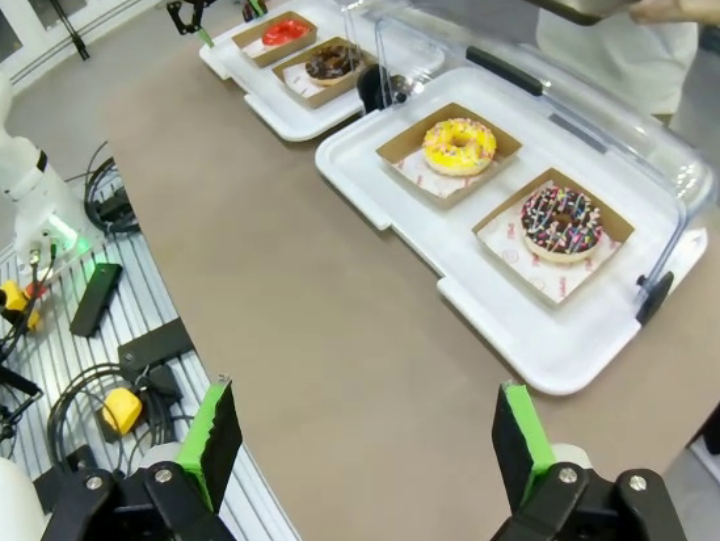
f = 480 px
Can you tell how far the surface at 106,13 is from the camera? Tell me briefly.
Answer: Estimated at 338.6 cm.
How far does the camera sit from the surface at 142,128? Answer in a sentence.
Answer: The camera is 81.0 cm from the surface at 142,128.
Given the surface at 209,272 and the surface at 463,491, return the one farther from the camera. Answer in a sentence.
Answer: The more distant is the surface at 209,272.
